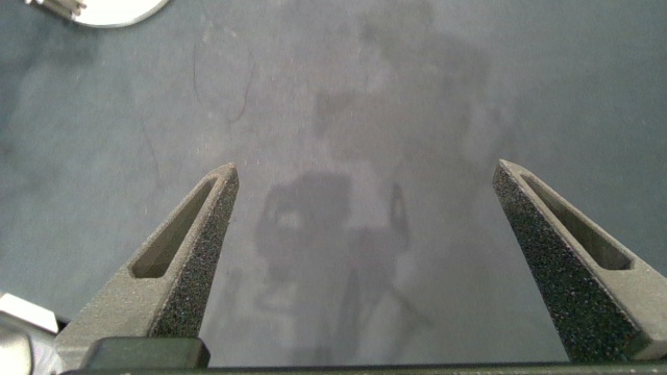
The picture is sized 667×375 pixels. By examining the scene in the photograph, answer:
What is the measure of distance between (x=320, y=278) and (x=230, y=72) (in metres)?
0.189

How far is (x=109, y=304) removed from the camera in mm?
70

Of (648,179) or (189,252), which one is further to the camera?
(648,179)

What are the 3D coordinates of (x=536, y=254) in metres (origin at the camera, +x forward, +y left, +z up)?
(0.098, -0.058, -0.019)

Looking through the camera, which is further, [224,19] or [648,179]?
[648,179]

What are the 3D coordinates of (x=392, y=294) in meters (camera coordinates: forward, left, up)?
(0.293, -0.047, -0.092)

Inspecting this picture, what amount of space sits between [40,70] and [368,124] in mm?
271

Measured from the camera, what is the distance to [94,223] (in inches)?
11.08

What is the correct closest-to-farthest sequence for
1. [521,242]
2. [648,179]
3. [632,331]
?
1. [632,331]
2. [521,242]
3. [648,179]

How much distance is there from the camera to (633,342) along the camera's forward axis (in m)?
0.067

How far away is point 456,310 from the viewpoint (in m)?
0.295

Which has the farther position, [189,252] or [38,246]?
[38,246]

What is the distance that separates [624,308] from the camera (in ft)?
0.225

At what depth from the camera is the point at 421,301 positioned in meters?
0.294

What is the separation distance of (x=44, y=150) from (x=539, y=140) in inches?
16.43

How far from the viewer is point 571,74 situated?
29.2 cm

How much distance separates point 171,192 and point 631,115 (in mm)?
404

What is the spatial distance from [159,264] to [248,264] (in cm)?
21.1

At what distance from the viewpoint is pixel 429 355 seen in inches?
11.62

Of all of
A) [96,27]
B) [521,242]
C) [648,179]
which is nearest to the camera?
[521,242]

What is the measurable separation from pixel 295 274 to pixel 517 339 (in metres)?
0.205

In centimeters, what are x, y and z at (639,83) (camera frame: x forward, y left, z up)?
(29.5, -26.5, 9.2)

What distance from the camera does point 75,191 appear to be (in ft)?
0.916
